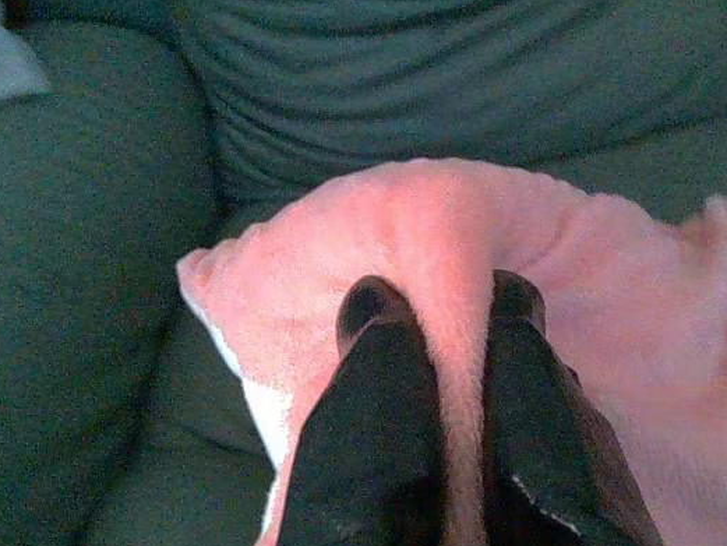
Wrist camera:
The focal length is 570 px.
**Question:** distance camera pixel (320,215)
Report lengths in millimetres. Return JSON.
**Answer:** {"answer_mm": 131}

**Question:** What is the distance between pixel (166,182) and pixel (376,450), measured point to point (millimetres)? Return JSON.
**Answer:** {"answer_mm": 432}

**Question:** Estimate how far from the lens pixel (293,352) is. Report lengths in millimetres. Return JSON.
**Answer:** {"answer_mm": 122}

